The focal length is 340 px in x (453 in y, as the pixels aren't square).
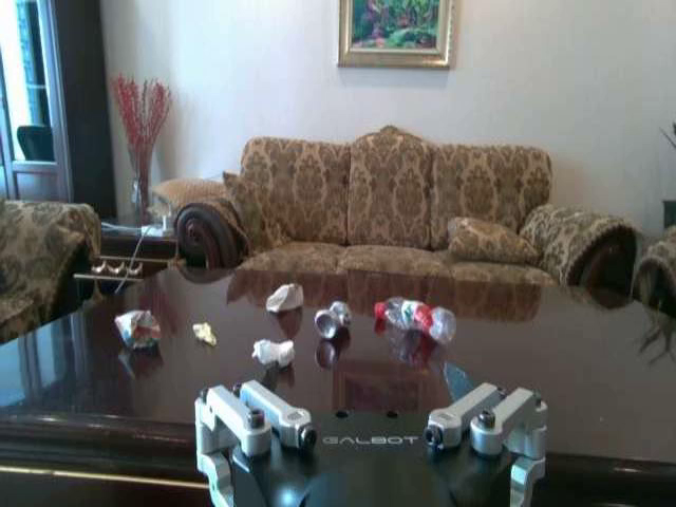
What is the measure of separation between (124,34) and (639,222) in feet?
12.698

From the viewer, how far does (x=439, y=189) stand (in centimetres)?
220.1

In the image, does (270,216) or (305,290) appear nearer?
(305,290)

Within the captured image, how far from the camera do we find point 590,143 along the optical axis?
2353 mm

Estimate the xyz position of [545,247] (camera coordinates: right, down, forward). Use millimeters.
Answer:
(1079, -48, 1796)

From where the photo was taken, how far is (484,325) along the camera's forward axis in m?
0.879

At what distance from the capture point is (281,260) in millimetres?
1757

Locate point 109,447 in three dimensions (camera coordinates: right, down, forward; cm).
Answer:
(-34.0, 20.7, 50.1)

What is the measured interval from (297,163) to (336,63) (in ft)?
2.150

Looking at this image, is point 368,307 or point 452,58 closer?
point 368,307

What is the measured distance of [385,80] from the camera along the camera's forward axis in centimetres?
244.9

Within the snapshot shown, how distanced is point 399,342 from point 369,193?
153.8cm

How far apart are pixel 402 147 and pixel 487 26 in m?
0.883

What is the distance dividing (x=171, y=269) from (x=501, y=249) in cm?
153.3

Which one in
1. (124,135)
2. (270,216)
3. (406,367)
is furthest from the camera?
(124,135)

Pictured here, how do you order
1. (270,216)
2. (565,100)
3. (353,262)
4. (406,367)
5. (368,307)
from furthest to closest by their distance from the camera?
(565,100) → (270,216) → (353,262) → (368,307) → (406,367)

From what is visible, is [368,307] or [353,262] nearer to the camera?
[368,307]

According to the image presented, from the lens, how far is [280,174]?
228.8 centimetres

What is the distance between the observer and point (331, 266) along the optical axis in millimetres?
1753

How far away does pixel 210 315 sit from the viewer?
885 millimetres

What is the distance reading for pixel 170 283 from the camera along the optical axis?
1.134 m

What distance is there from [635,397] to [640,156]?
2421mm

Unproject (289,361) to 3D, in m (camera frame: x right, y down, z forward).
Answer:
(-0.100, 0.150, 0.675)
